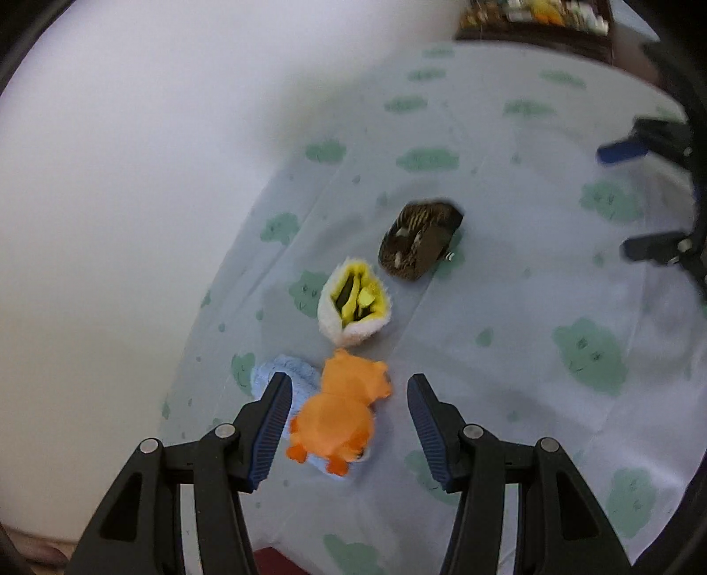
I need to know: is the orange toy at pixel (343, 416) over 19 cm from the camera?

No

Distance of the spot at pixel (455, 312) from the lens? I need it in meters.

0.184 m.

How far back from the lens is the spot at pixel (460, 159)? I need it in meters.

I'd estimate 0.219 m.

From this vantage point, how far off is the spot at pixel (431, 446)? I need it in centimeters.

Approximately 7.9 cm.

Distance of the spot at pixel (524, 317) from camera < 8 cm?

No

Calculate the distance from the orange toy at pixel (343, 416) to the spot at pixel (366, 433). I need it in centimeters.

Looks like 1.8 cm.

